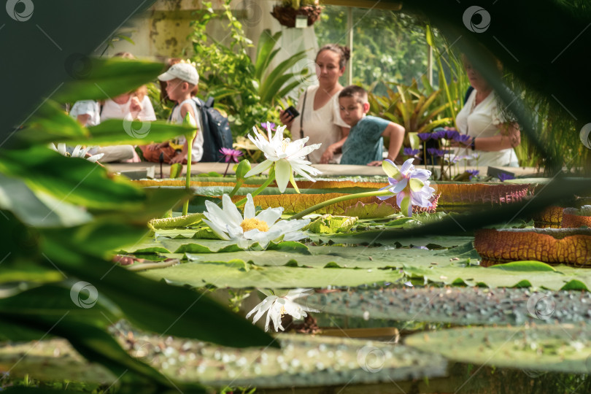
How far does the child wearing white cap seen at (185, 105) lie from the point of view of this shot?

494 cm

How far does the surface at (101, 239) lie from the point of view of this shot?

193 cm

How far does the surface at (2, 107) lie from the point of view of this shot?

193 cm

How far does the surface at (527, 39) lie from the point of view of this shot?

201 cm

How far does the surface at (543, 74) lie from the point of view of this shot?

202 cm

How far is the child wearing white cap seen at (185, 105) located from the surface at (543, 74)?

318 cm

